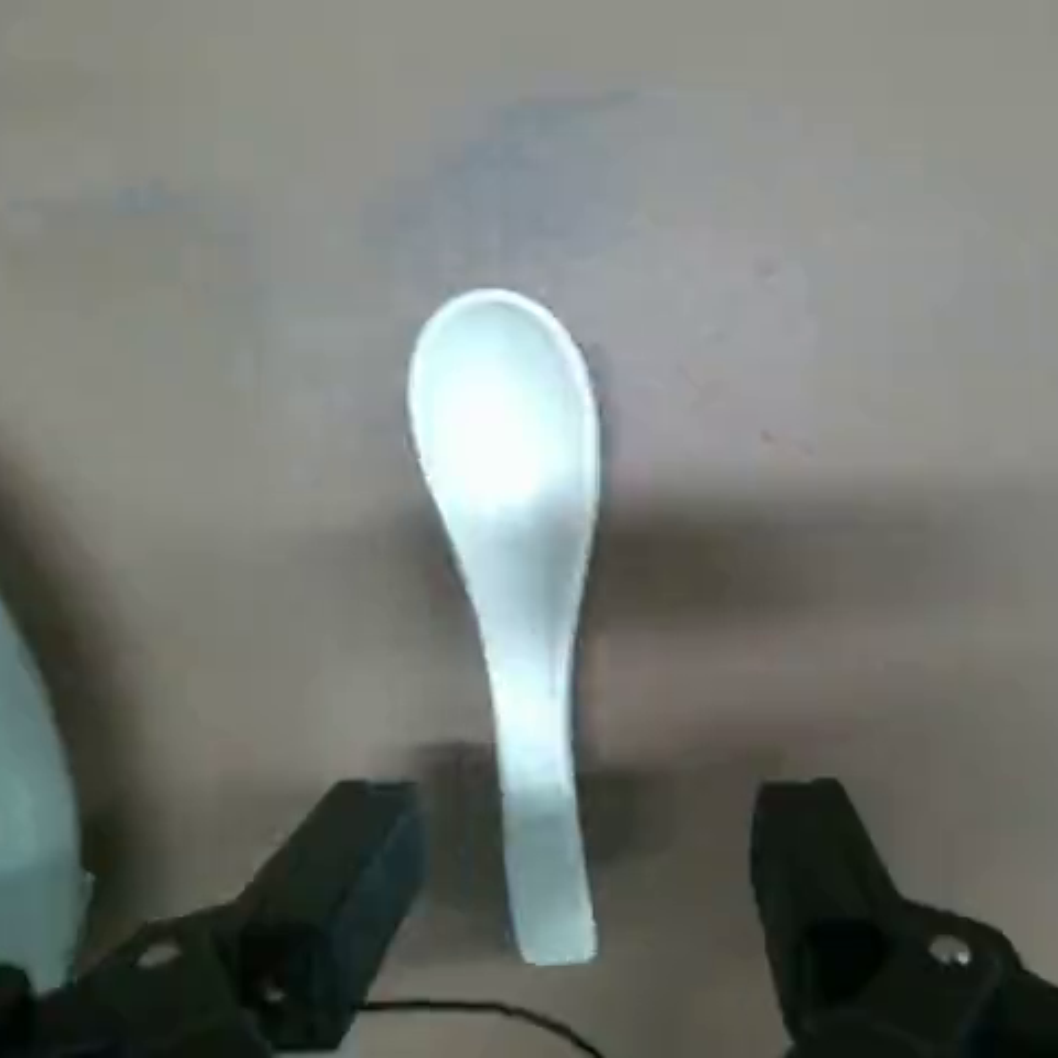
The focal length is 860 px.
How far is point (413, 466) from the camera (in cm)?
18.1
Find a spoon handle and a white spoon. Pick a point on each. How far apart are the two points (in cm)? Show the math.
Spoon handle: pixel (545, 860), depth ≈ 18.7 cm
White spoon: pixel (501, 408), depth ≈ 17.3 cm
Offset across the image ≈ 9.7 cm
Depth offset = 18.7 − 17.3 = 1.4 cm
Straight-line distance = √(offset across the image² + depth offset²) = √(9.7² + 1.4²) = 9.8 cm
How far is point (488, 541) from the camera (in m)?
0.176
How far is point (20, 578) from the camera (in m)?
0.184
